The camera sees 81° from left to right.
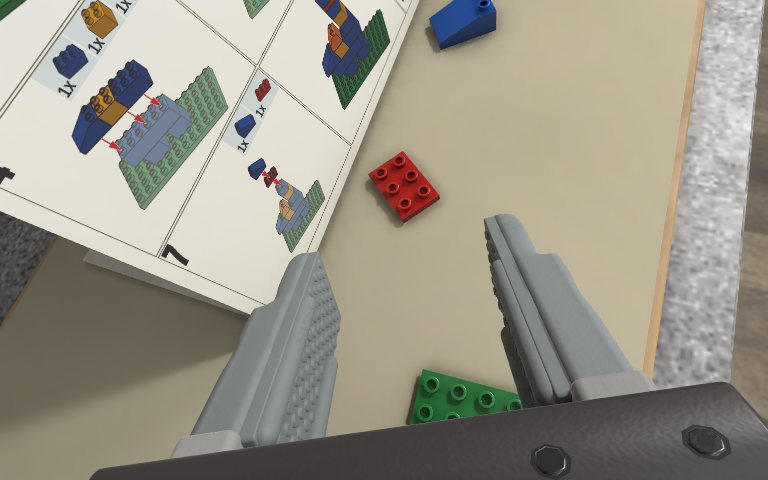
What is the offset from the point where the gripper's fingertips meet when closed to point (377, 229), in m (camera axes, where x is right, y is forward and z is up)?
(-0.013, 0.170, 0.018)

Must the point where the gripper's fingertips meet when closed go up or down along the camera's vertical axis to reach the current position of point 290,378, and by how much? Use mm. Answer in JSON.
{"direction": "down", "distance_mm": 20}

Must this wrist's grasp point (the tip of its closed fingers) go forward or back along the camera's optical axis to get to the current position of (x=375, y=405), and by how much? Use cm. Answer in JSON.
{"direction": "forward", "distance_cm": 12.4}

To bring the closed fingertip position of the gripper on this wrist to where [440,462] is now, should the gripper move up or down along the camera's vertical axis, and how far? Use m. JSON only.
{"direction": "down", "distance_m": 0.019}

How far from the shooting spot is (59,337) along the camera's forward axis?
0.34m

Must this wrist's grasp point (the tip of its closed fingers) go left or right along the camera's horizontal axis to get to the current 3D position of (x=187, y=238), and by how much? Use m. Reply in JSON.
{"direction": "left", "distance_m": 0.120}

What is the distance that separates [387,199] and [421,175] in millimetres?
30

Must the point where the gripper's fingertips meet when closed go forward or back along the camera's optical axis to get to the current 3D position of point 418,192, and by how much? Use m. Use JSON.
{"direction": "forward", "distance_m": 0.163}

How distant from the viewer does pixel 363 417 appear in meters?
0.28

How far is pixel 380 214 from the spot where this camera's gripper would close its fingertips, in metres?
0.18

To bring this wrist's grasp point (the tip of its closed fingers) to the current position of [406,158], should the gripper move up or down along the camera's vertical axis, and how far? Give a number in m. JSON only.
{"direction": "up", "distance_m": 0.070}

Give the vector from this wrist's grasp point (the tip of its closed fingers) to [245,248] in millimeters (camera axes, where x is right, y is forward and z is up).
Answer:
(-95, 130, 5)

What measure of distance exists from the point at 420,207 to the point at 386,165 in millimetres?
45

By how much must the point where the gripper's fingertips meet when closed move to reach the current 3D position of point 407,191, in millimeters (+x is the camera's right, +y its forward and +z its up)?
(9, 170, 45)

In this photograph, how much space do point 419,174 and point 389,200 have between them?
0.03 m

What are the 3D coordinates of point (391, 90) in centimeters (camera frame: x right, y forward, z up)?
(0.6, 37.0, 12.2)

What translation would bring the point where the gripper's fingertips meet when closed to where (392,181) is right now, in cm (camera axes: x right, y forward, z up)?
(-0.2, 17.6, 5.3)

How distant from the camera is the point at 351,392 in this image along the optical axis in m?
0.28

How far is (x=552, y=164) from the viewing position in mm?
314

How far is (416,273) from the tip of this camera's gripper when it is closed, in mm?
153
